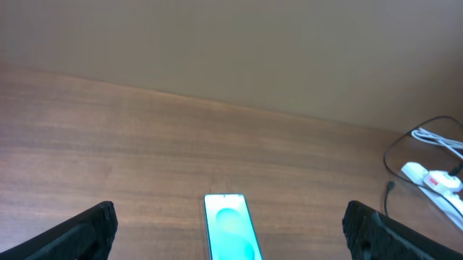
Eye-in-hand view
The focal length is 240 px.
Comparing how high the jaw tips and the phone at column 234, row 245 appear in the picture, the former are higher.
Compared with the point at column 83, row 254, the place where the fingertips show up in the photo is higher.
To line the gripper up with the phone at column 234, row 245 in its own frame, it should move 0.1 inches right and 8.2 inches down.
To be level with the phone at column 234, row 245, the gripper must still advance 5.8 inches.
